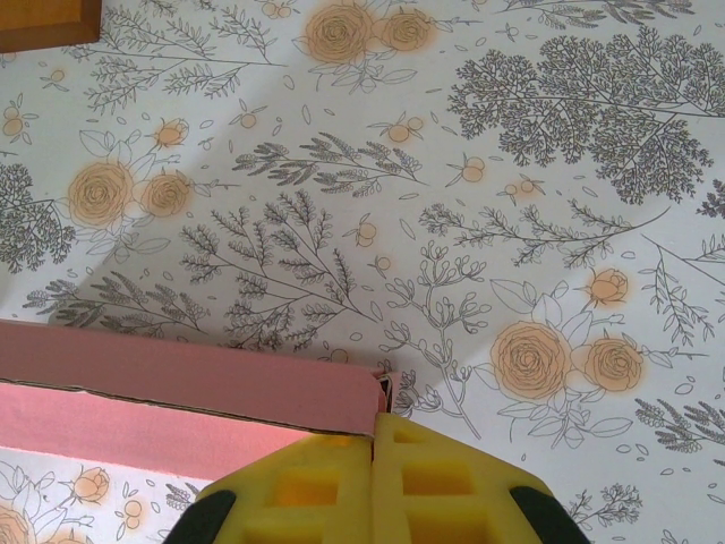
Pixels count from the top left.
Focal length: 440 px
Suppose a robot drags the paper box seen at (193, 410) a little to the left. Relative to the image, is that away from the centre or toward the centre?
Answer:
Away from the centre.
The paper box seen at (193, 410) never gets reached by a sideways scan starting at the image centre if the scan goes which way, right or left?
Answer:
Right.
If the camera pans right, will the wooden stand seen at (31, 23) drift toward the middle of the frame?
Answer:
No.
